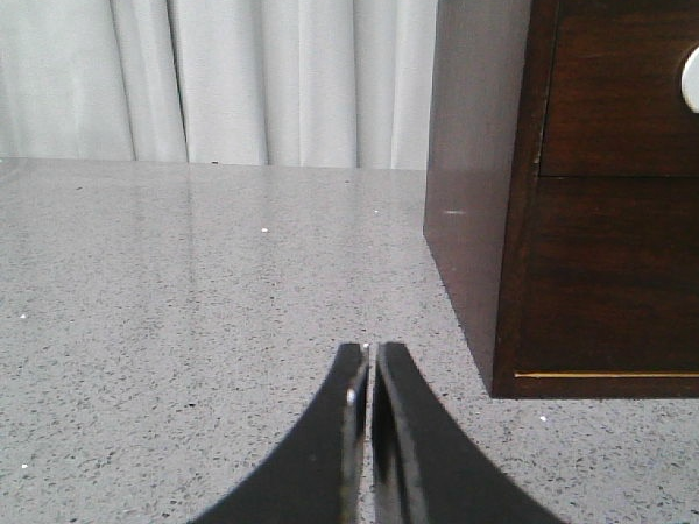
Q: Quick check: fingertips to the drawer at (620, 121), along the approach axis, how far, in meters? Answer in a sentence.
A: In the gripper's forward direction, the gap from the tips to the drawer at (620, 121) measures 0.154 m.
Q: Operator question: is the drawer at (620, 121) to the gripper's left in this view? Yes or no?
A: No
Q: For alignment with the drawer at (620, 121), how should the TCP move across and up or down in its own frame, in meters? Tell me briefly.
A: You'd move 0.111 m right and 0.024 m up.
